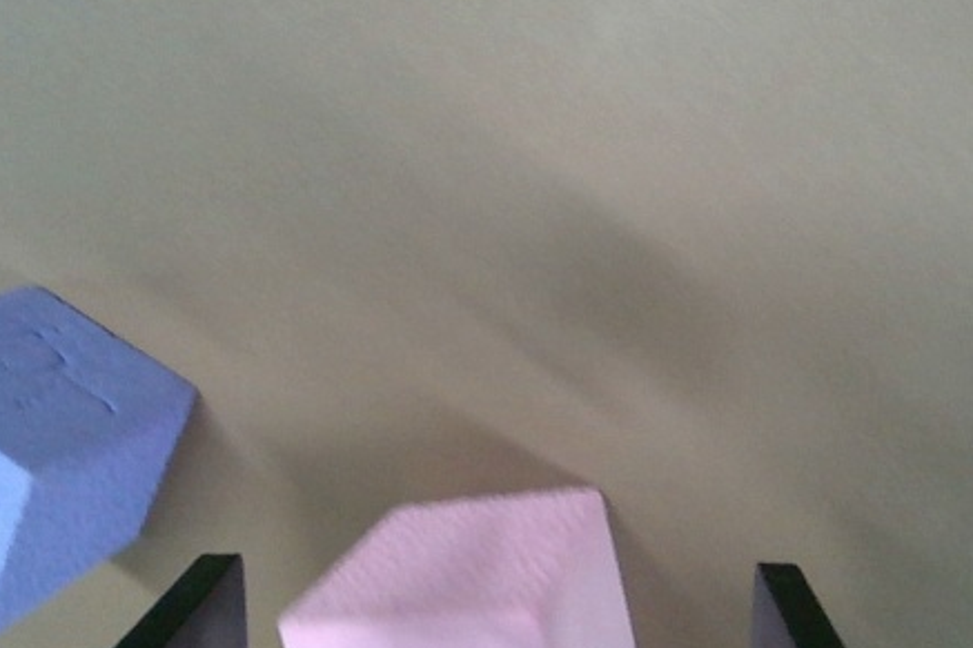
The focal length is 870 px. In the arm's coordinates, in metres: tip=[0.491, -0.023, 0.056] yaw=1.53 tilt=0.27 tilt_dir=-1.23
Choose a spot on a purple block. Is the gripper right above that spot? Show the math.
Purple block: pixel (3, 459)
Where the gripper would land: (527, 557)
Offset right in the picture: about -0.117 m
Offset up in the picture: about 0.018 m
Picture right, in the arm's axes = (cos(yaw), sin(yaw)) = (cos(1.53), sin(1.53)) = (0.041, 0.999)
Picture up, in the arm's axes = (-sin(yaw), cos(yaw)) = (-0.999, 0.041)
Move = offset right * picture right + offset up * picture up = -0.117 * (0.041, 0.999) + 0.018 * (-0.999, 0.041) = (-0.023, -0.116) m
Target = tip + move = (0.491, -0.023) + (-0.023, -0.116) = (0.468, -0.139) m
Length of the move = sqrt((-0.023)^2 + (-0.116)^2) = 0.118 m
Lined up (within 0.02 m)? 0.118 >= 0.02, so no
